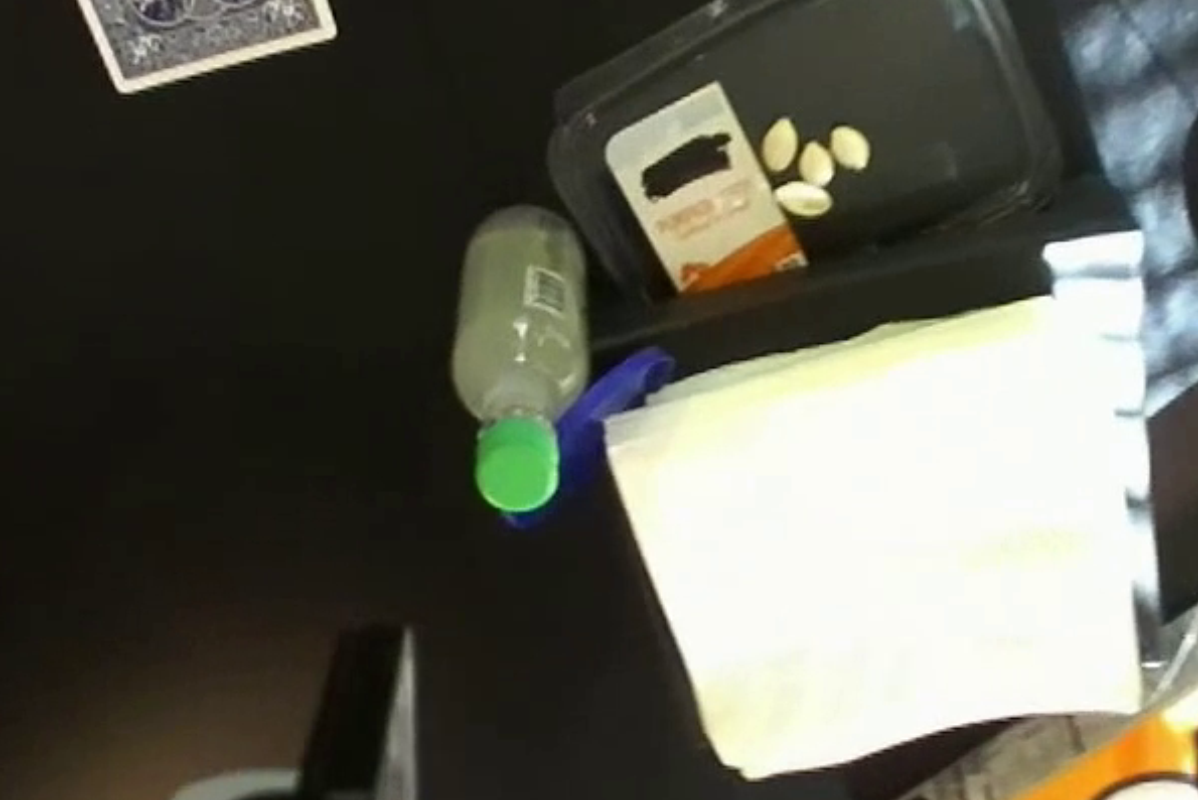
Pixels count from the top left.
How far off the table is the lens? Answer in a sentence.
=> It's 55 centimetres up.
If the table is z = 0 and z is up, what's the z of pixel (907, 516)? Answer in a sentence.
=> Its height is 9 centimetres.
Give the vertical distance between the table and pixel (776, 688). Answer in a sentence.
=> Its height is 10 centimetres.
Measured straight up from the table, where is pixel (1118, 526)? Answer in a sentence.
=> It's 9 centimetres up.
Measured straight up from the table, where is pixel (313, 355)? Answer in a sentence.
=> Its height is 0 centimetres.
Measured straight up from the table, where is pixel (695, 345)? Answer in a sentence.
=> It's 5 centimetres up.
